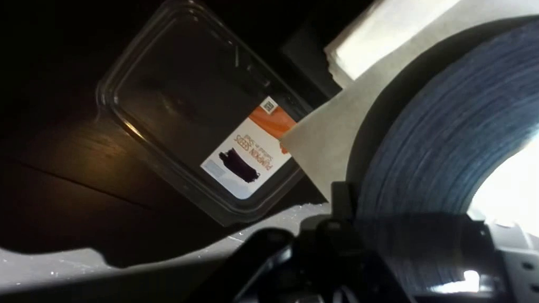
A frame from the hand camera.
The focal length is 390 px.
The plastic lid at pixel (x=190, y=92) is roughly 17.6 centimeters across.
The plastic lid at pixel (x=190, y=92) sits 32.4 centimeters from the camera.
